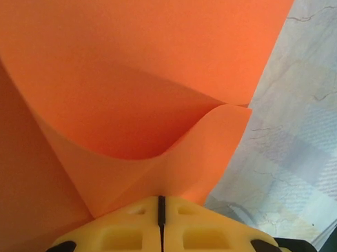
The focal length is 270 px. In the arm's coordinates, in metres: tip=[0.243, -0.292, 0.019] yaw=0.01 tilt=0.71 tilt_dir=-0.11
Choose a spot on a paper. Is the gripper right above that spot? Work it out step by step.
Paper: at (143, 46)
Going straight down, the gripper lands at: (158, 208)
Offset right in the image ~ -0.003 m
Offset up in the image ~ 0.058 m
Image right, in the arm's axes = (cos(yaw), sin(yaw)) = (cos(0.01), sin(0.01)) = (1.000, 0.010)
Image up, in the arm's axes = (-sin(yaw), cos(yaw)) = (-0.010, 1.000)
Move = offset right * image right + offset up * image up = -0.003 * (1.000, 0.010) + 0.058 * (-0.010, 1.000) = (-0.004, 0.058) m
Target = tip + move = (0.243, -0.292) + (-0.004, 0.058) = (0.239, -0.234) m
Length of the move = sqrt((-0.004)**2 + 0.058**2) = 0.058 m
Lined up (within 0.02 m)? 0.058 >= 0.02, so no
